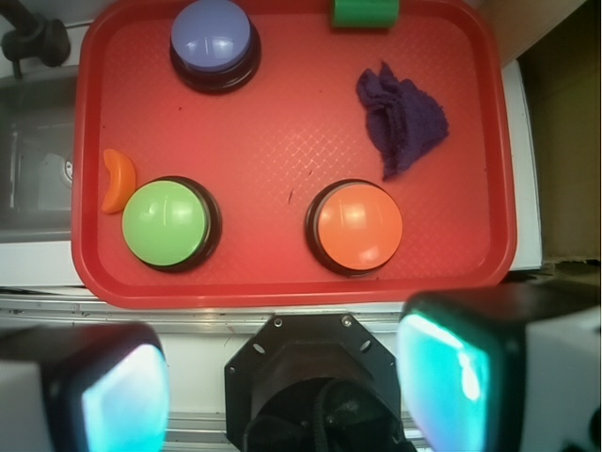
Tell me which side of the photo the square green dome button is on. Left side, but it's round, not square.
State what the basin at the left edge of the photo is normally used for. It is a sink, normally used for washing things with water.
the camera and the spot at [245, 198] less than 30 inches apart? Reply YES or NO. YES
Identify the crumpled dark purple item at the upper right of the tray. It appears to be a bunched-up piece of cloth.
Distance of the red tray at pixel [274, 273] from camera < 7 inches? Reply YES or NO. NO
